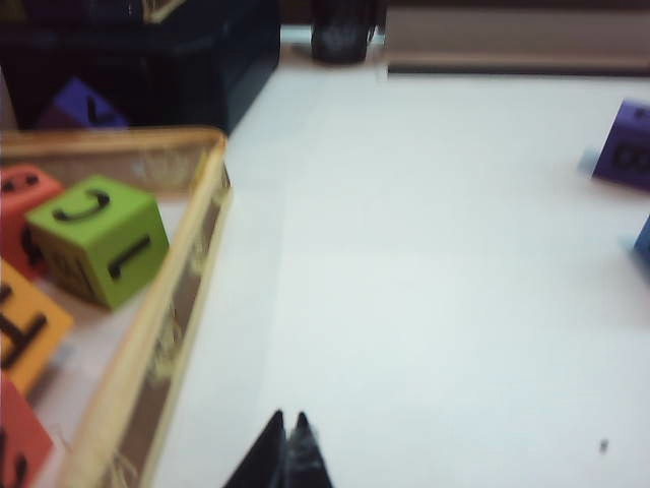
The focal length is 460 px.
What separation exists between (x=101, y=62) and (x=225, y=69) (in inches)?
3.96

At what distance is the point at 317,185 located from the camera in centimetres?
38.6

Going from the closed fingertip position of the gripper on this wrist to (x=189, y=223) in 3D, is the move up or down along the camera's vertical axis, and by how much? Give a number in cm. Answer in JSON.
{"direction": "up", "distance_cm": 5.1}

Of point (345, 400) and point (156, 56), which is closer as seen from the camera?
point (345, 400)

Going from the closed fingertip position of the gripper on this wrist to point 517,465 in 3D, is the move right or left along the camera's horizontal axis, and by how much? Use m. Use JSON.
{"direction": "right", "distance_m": 0.091}

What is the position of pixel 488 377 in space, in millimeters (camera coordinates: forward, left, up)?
(242, -81, -69)

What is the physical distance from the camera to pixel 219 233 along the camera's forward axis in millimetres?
331

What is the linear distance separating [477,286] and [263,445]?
236mm

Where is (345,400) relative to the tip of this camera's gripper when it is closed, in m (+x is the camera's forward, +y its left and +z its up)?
(0.137, -0.015, -0.040)

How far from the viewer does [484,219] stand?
1.153ft

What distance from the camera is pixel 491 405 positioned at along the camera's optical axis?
0.754 feet

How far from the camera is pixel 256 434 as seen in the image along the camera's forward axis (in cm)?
21.8

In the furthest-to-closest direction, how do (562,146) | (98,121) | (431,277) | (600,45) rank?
(600,45) → (562,146) → (98,121) → (431,277)

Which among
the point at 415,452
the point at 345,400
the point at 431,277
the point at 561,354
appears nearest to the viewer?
the point at 415,452

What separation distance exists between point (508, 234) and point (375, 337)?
0.463 feet

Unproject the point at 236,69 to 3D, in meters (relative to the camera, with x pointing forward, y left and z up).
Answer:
(0.439, 0.093, 0.166)

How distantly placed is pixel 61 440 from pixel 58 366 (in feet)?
0.150

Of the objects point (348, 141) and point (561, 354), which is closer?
point (561, 354)

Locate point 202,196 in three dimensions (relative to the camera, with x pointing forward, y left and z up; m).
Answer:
(0.286, 0.081, 0.030)

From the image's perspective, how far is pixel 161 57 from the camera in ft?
1.217

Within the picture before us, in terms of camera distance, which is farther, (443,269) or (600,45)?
(600,45)

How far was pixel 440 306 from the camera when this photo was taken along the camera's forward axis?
28.1cm

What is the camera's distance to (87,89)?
0.370 m

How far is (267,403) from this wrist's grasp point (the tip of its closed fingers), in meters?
0.143

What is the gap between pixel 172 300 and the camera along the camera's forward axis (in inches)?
9.03

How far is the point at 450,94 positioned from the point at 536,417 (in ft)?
1.357

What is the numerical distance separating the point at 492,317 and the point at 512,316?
0.012 metres
